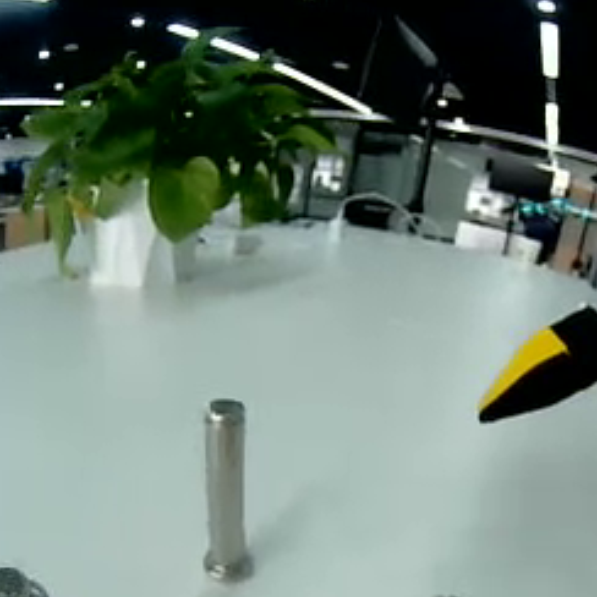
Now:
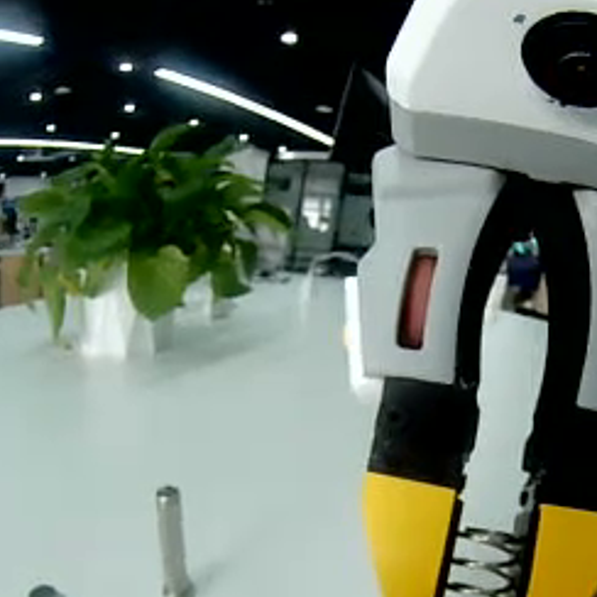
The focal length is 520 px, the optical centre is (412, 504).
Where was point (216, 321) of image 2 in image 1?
[240, 257]
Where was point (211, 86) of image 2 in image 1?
[226, 42]
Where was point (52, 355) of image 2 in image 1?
[57, 288]
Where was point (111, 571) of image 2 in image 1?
[127, 535]
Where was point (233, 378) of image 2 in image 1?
[270, 307]
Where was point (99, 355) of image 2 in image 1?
[111, 285]
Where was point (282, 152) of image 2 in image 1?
hidden
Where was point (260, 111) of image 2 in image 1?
[275, 66]
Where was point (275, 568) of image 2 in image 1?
[365, 531]
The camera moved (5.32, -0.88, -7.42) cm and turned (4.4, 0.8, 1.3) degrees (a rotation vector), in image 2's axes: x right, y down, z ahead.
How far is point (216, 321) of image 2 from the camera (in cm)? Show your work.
Match in image 1: (240, 257)
Lens distortion: too large to triangulate
Depth by eye ≈ 82.3 cm
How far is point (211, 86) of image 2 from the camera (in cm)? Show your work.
Match in image 1: (226, 42)
Lens distortion: too large to triangulate
Depth by eye ≈ 367.2 cm
